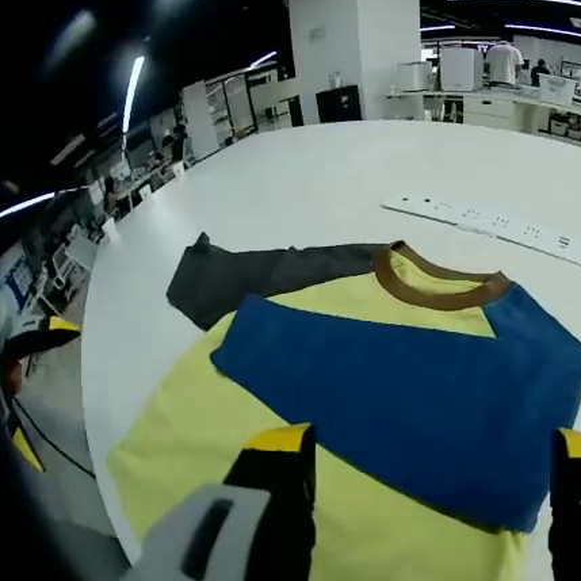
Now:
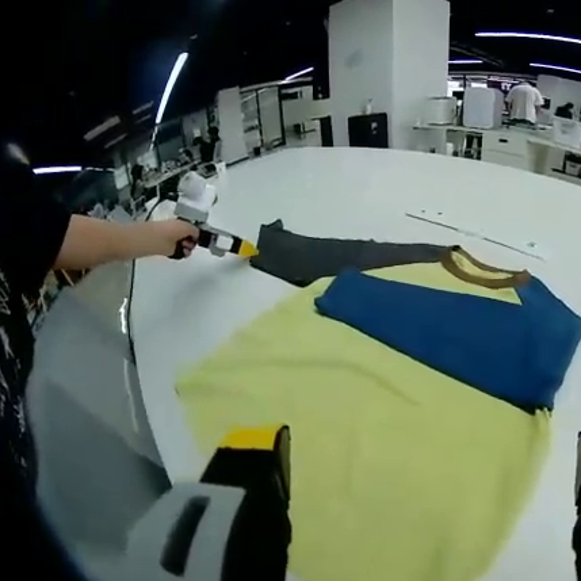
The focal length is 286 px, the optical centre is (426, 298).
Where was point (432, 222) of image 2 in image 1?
[417, 215]
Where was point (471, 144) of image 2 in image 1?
[451, 109]
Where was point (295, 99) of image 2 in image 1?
[264, 84]
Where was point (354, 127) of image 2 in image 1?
[323, 103]
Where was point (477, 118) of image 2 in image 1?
[456, 80]
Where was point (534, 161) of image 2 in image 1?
[521, 122]
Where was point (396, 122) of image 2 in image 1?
[368, 93]
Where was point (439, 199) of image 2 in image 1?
[423, 178]
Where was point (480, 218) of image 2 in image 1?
[483, 202]
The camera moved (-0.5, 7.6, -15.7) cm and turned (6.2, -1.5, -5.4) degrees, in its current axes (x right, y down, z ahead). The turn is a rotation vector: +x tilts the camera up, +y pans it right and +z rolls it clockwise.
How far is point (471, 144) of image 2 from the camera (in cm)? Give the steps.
Same point in image 1: (451, 109)
Lens distortion: too large to triangulate
Depth ≈ 327.5 cm
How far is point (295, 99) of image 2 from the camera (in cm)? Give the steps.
Same point in image 1: (264, 84)
Lens distortion: too large to triangulate
Depth ≈ 469.9 cm
